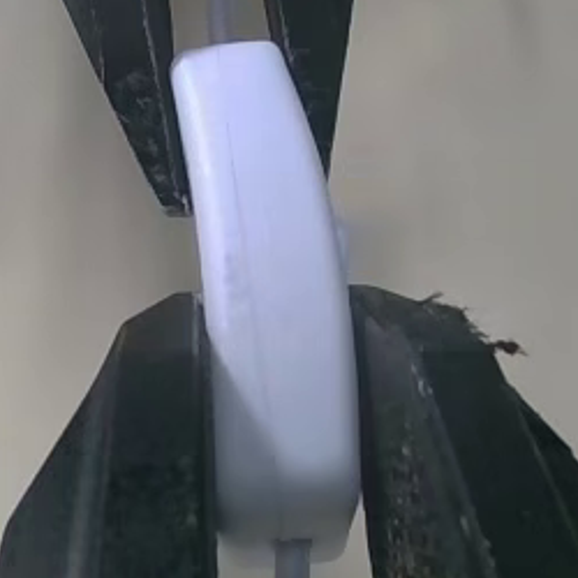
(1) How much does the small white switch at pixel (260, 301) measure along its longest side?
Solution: 5.0 centimetres
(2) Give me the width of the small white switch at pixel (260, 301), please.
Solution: 1.3 centimetres
